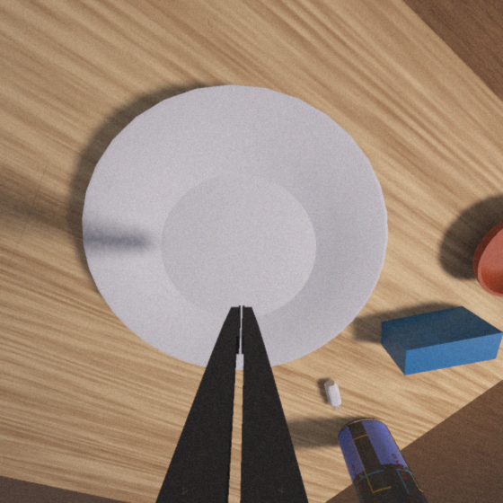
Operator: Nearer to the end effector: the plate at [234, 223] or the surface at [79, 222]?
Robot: the plate at [234, 223]
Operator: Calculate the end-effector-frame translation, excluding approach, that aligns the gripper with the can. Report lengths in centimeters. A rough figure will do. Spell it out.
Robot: sixteen centimetres right / twenty-five centimetres down
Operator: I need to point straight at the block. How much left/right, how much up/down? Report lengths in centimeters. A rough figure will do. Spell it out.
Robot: nineteen centimetres right / seven centimetres down
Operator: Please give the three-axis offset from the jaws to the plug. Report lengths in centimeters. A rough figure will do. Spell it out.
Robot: eleven centimetres right / eighteen centimetres down / seven centimetres forward
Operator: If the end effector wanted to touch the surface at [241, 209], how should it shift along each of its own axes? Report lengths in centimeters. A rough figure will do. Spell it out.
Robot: zero centimetres left / five centimetres up / eight centimetres forward
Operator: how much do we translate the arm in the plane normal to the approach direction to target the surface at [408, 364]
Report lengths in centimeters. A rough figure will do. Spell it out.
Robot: sixteen centimetres right / ten centimetres down
